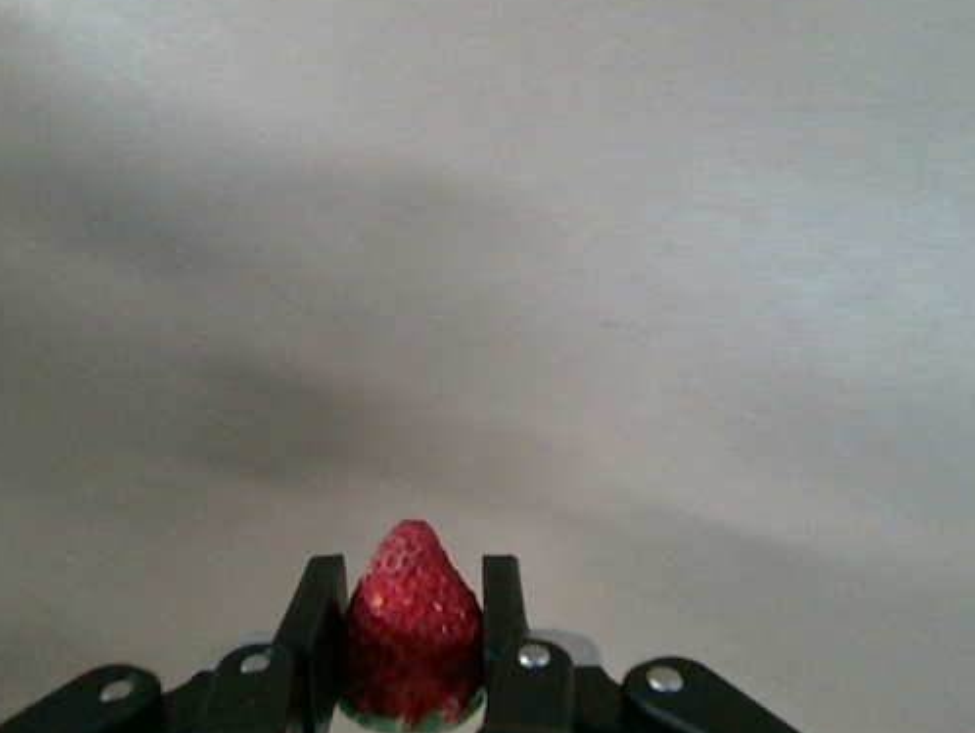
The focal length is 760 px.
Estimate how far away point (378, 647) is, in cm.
13.7
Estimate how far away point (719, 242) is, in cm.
23.7
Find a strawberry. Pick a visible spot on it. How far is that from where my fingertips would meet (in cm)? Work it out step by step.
Where the fingertips would meet: pixel (413, 594), depth ≈ 16.4 cm
Strawberry: pixel (412, 659), depth ≈ 13.6 cm
Ahead = object depth − fingertip depth = 13.6 − 16.4 = -2.8 cm
Right of the fingertips ≈ 0.2 cm
Down from the fingertips ≈ 0.2 cm
Total distance = √(ahead² + right² + down²) = √((-2.8)² + 0.2² + 0.2²) = 2.8 cm
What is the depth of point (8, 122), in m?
0.26
